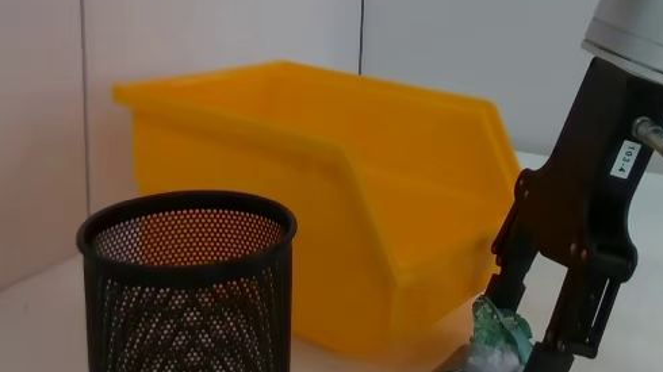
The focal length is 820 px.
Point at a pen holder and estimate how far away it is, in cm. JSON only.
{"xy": [188, 307], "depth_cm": 29.3}
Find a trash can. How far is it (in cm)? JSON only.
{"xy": [324, 173], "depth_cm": 40.0}
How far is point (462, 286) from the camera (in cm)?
43.2
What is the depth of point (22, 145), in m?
0.483
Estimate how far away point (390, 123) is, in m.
0.531
